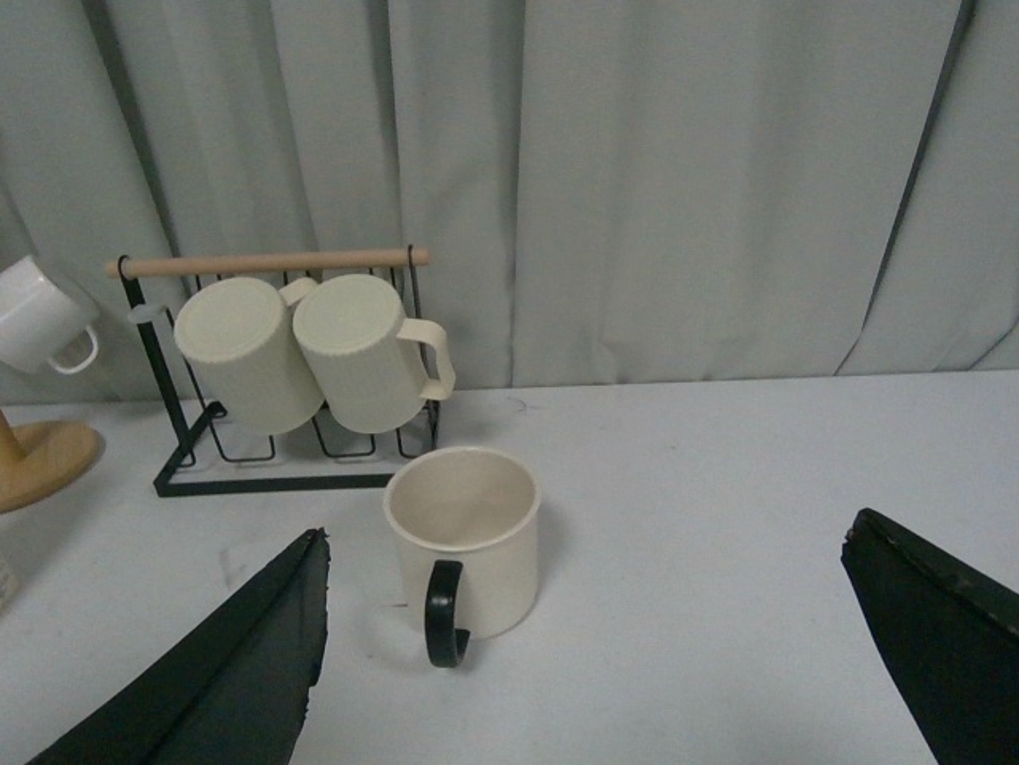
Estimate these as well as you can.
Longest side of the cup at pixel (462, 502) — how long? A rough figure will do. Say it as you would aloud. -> twelve centimetres
